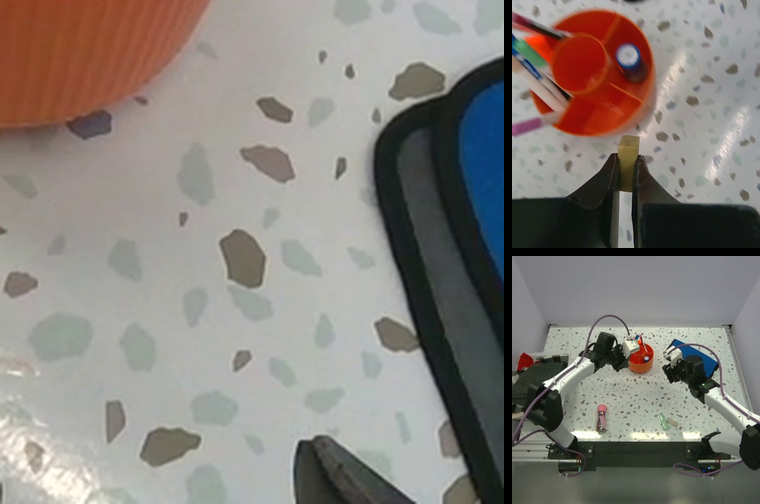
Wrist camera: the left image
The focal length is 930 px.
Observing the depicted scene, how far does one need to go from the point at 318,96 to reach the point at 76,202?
0.101 meters

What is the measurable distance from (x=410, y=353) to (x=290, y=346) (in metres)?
0.045

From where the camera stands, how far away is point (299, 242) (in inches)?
13.23

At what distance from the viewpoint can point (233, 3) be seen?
35.7 centimetres

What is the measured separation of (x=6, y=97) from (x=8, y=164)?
4.7 centimetres

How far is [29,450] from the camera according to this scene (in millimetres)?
286

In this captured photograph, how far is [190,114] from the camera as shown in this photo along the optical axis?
338mm

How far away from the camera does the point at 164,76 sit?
339 mm

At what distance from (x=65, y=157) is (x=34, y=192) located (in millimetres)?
17

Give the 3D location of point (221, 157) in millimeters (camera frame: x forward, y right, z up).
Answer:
(337, -12, 33)

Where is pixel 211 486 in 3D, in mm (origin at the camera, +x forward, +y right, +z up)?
(301, -13, -77)

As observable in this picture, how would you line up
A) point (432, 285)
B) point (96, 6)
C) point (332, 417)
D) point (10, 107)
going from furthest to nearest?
point (432, 285) → point (332, 417) → point (10, 107) → point (96, 6)

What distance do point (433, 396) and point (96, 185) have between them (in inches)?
5.50

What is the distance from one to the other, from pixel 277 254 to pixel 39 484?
0.377 ft

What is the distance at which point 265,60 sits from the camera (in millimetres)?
354

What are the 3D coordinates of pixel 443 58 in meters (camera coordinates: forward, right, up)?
(0.378, 0.073, 0.074)

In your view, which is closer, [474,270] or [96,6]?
[96,6]

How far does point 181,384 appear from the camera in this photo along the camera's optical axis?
0.308m

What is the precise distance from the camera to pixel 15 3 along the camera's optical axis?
0.227 metres

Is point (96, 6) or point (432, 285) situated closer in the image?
point (96, 6)

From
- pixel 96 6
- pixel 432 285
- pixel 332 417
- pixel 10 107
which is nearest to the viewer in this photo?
pixel 96 6

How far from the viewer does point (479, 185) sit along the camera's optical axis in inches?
14.04

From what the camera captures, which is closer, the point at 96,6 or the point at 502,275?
the point at 96,6
